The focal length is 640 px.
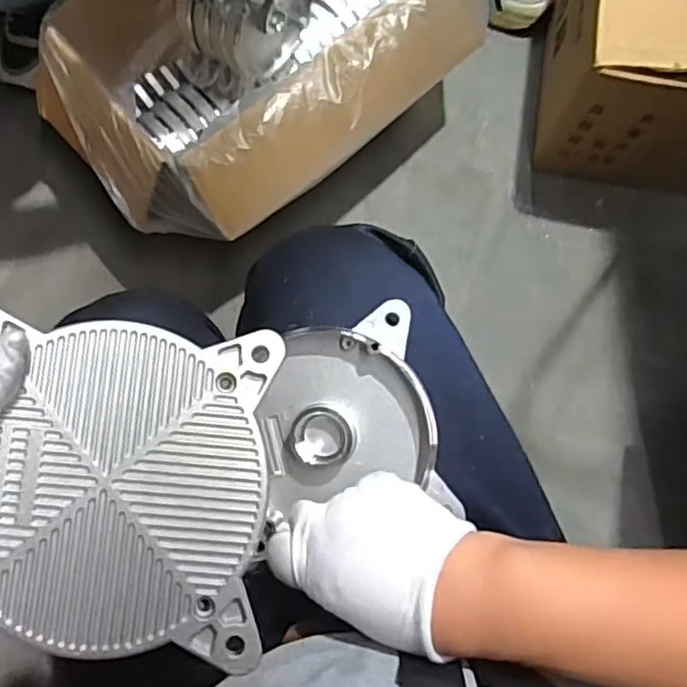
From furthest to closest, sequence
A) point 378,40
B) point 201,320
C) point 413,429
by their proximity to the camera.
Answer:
point 378,40 > point 201,320 > point 413,429

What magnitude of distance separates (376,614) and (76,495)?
169mm

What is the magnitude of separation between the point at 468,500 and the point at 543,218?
55.6 cm

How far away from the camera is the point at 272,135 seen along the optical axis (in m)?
0.654

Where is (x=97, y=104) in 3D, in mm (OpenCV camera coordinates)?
(-272, -262, 666)

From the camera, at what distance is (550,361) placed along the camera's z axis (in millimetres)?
829

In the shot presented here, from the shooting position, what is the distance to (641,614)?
317 millimetres

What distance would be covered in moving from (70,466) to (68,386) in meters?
0.035

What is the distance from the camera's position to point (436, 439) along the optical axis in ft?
1.330

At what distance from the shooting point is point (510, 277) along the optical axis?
849 millimetres

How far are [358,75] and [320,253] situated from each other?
320mm

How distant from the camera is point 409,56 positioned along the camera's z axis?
72.4cm

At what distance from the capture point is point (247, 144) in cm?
64.0

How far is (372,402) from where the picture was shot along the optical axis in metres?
0.417

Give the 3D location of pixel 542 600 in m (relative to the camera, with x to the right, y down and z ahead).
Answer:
(0.093, 0.124, 0.326)

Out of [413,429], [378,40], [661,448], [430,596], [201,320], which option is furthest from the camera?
[661,448]

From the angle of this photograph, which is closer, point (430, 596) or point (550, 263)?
point (430, 596)

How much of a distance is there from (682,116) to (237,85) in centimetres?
48.6

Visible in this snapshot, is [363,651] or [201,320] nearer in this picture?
[363,651]

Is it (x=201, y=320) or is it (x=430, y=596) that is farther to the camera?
(x=201, y=320)

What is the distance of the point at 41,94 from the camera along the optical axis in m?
0.727

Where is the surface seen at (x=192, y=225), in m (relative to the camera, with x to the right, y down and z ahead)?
(-0.175, -0.134, 0.703)

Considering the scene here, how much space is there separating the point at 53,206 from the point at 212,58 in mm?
323
